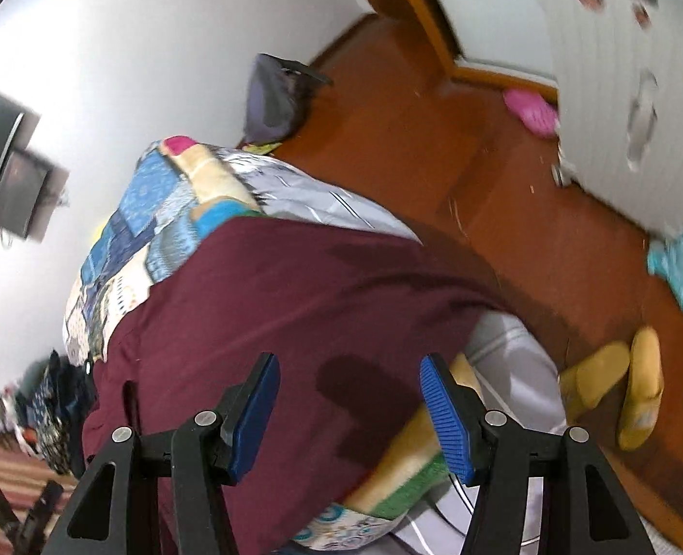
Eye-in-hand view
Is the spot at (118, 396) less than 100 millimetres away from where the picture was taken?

no

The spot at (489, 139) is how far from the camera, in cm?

75.0 centimetres

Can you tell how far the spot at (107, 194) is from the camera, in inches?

45.2 inches

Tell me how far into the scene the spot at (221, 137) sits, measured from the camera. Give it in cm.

142.4 centimetres

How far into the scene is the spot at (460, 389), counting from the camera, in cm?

8.5 centimetres

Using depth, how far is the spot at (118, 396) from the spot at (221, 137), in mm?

1581 millimetres

